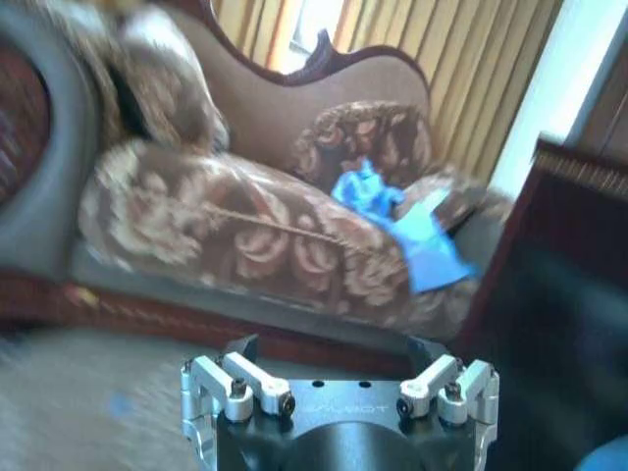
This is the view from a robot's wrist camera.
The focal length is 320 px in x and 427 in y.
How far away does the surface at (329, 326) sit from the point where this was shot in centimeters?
approximately 108.0 cm
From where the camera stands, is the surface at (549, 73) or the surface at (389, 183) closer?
the surface at (389, 183)
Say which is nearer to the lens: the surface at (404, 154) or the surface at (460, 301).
the surface at (460, 301)
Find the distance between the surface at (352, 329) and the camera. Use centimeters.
approximately 111.4 cm
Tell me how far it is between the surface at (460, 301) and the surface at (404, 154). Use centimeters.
approximately 74.3 cm
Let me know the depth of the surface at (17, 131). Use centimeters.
approximately 65.7 cm
